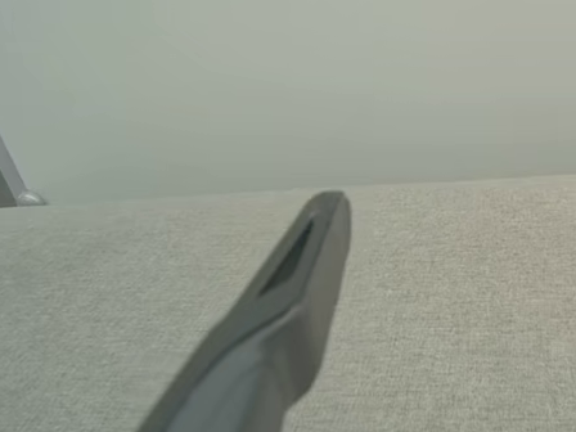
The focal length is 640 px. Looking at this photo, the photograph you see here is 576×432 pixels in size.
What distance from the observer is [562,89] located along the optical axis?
1.953ft

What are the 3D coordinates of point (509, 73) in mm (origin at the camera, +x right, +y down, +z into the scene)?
(224, -145, 609)

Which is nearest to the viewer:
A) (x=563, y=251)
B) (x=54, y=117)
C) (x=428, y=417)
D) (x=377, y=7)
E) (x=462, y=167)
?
(x=428, y=417)

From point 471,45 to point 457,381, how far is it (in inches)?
16.53

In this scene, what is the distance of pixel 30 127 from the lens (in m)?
0.902

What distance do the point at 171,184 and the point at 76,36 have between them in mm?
207

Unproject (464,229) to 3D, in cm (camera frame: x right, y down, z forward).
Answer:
(11.3, 1.0, 39.7)

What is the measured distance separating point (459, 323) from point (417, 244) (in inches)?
3.27

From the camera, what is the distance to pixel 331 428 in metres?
0.286

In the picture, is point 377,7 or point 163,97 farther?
point 163,97

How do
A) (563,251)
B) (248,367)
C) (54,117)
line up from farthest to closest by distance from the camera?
(54,117) > (563,251) > (248,367)

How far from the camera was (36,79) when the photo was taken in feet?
2.788

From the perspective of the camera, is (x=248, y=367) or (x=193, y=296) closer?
(x=248, y=367)

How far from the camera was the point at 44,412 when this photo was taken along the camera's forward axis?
0.351 metres

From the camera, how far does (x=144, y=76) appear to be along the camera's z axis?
2.583ft

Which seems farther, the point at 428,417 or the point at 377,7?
the point at 377,7

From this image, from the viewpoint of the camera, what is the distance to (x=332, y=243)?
10.0 centimetres

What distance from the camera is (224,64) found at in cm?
73.5

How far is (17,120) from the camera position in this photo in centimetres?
90.2

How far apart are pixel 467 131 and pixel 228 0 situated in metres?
0.291

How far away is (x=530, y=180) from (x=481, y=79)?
0.213 metres

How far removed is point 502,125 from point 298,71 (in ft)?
0.760

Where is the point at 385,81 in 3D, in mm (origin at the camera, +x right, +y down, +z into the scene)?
(103, -144, 670)
